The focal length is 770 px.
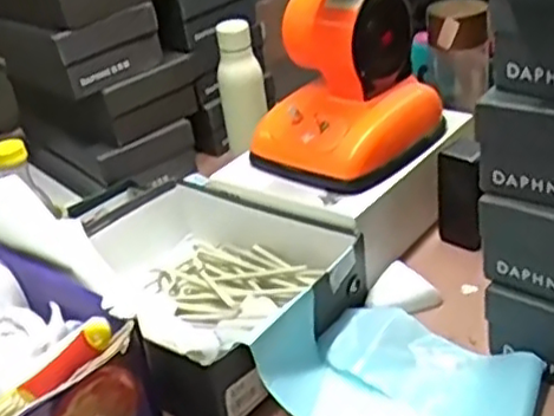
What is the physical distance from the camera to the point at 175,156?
1200 mm

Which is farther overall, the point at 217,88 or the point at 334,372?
the point at 217,88

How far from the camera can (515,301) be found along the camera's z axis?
2.395 ft

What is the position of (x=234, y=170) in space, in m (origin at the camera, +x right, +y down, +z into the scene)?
(-0.053, -0.047, 0.977)

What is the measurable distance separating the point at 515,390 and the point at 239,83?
1.948 ft

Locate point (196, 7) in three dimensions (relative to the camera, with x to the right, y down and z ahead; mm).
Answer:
(-120, -299, 1160)

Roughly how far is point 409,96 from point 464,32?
0.12 metres

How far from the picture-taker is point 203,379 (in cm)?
71.7

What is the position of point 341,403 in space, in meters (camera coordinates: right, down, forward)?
(0.066, 0.198, 0.785)

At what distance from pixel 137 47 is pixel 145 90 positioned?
6.3 centimetres

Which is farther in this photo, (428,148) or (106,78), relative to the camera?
(106,78)

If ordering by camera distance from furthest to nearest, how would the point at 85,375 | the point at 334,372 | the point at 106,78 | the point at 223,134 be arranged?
the point at 223,134
the point at 106,78
the point at 334,372
the point at 85,375

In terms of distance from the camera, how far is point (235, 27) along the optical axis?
3.502 feet

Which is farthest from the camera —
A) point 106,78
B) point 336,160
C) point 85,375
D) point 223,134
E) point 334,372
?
point 223,134

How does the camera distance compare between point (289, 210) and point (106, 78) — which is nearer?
point (289, 210)

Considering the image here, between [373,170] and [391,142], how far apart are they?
0.145ft

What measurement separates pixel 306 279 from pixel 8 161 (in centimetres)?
38.7

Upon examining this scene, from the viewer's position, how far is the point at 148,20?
3.564 ft

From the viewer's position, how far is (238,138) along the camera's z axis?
1.16 m

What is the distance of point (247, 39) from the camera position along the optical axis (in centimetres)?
107.0

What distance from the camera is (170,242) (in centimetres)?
102.5

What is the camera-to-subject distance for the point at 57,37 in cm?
101.4

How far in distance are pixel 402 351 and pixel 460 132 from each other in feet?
0.86
